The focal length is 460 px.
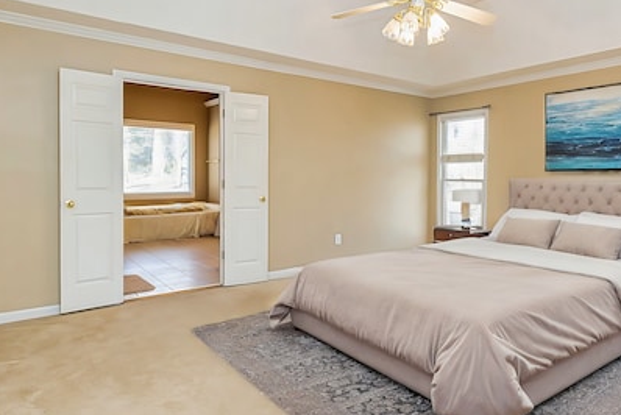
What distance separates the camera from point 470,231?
18.2 ft

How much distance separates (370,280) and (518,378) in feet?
3.74

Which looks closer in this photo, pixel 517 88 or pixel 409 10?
pixel 409 10

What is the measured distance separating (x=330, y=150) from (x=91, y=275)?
9.60 ft

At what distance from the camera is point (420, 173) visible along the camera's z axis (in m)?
6.80

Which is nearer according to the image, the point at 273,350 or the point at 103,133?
the point at 273,350

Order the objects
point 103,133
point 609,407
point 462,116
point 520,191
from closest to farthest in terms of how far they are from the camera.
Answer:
point 609,407
point 103,133
point 520,191
point 462,116

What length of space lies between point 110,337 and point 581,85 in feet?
17.2

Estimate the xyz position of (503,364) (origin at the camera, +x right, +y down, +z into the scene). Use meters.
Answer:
(0.91, 0.74, 2.08)

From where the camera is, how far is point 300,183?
18.8ft

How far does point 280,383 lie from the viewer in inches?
115

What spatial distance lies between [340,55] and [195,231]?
5.10 m

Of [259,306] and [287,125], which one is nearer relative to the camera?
[259,306]

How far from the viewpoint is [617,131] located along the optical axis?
14.6 ft

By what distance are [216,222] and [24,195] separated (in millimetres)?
5058

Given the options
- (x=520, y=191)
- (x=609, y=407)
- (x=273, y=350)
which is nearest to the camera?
(x=609, y=407)

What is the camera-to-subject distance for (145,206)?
9.45m

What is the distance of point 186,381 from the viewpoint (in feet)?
9.97

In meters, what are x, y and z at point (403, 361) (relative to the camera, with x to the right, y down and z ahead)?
(0.55, 0.88, 2.64)

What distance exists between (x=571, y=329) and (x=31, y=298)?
170 inches

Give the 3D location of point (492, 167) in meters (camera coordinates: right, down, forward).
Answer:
(2.47, -0.54, 5.86)

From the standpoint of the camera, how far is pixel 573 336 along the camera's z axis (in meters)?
2.45

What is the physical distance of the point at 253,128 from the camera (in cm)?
528
